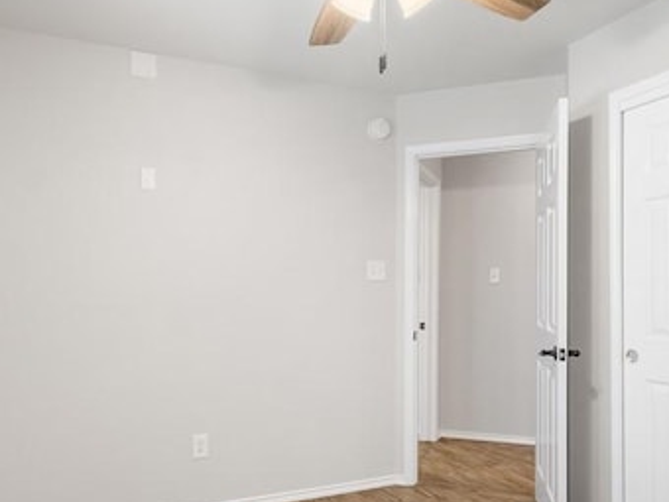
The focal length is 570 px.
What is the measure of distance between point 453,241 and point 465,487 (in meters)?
2.14

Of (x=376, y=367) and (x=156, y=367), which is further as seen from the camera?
(x=376, y=367)

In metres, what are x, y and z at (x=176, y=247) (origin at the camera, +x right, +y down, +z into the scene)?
(-0.86, -0.01, 3.10)

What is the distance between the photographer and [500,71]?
3334mm

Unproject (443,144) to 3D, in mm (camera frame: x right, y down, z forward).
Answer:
(689, -655, 3615)

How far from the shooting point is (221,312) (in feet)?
10.4

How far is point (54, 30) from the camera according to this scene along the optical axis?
2851 mm

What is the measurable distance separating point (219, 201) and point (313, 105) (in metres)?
0.84

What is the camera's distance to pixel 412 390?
355 centimetres

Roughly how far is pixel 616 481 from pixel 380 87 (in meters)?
2.56

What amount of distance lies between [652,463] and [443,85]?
2.38m

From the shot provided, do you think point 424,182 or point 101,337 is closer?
point 101,337

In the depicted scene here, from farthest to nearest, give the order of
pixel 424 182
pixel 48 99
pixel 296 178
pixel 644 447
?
pixel 424 182, pixel 296 178, pixel 48 99, pixel 644 447

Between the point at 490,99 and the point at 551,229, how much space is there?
43.3 inches

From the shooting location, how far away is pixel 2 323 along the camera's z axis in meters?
2.72

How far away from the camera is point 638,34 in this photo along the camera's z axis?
260 centimetres

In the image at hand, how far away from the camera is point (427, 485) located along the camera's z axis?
349 centimetres

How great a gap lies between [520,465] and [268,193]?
2.61m

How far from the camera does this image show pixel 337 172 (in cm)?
357

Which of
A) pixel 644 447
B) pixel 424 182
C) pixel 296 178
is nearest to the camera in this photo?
pixel 644 447

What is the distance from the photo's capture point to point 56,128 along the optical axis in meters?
2.89

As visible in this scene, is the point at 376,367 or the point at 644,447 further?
the point at 376,367

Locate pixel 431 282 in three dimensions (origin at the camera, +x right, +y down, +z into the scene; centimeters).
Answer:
(81, 27, 468)
